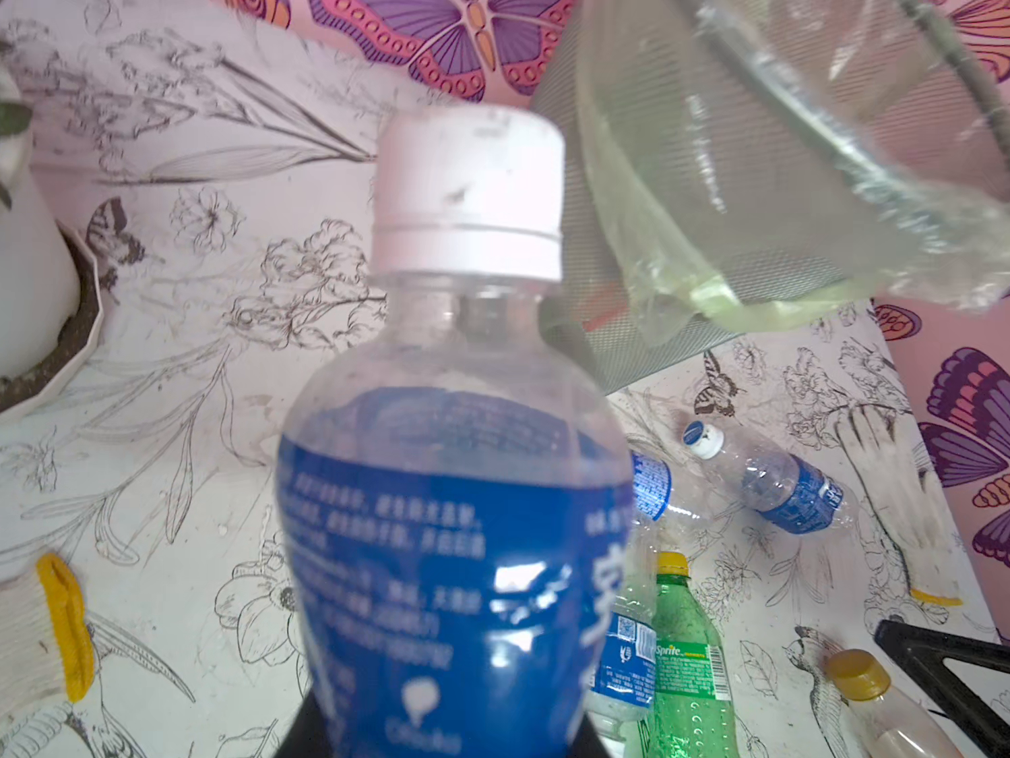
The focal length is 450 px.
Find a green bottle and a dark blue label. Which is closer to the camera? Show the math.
Green bottle: pixel (691, 755), depth ~ 30.2 cm
Dark blue label: pixel (804, 513), depth ~ 42.0 cm
Depths: 30.2 < 42.0
Closer to the camera: green bottle
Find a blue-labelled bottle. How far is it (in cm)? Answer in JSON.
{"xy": [435, 693], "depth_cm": 5.5}
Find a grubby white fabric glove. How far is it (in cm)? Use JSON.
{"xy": [907, 496], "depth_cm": 55.1}
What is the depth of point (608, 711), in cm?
29.8
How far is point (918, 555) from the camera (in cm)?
51.6
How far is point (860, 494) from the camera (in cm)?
53.3
